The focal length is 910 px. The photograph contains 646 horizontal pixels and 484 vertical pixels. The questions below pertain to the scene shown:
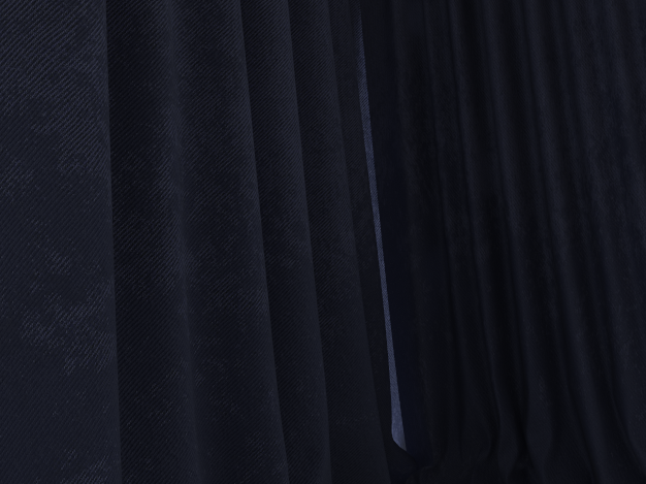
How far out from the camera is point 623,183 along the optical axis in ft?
5.85

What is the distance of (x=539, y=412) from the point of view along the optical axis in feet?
6.04

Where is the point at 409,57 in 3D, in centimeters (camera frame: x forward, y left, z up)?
(192, -18, 40)

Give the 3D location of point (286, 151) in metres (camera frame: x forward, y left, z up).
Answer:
(1.50, 0.06, 0.15)

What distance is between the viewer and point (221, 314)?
4.45 feet

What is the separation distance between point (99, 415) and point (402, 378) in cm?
104

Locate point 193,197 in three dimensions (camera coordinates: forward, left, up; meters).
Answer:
(1.33, 0.19, 0.07)

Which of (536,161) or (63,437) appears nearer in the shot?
(63,437)

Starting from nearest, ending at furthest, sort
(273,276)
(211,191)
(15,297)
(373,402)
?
(15,297) < (211,191) < (273,276) < (373,402)

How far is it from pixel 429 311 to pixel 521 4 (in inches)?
26.8

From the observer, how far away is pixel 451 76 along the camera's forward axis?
1.91 meters

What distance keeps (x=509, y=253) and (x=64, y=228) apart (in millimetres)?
1118

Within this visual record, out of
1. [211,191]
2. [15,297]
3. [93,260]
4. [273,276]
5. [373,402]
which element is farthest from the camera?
[373,402]

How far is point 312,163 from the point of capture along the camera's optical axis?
5.51ft

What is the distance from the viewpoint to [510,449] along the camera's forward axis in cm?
189

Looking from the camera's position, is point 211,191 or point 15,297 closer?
point 15,297

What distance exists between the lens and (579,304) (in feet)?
5.92

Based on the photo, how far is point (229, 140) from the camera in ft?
4.39

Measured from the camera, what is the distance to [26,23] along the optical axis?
39.8 inches

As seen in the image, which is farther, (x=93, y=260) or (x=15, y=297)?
(x=93, y=260)

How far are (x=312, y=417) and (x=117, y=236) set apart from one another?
1.66 feet

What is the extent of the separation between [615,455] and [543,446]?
14cm

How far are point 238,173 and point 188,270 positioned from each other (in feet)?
0.51
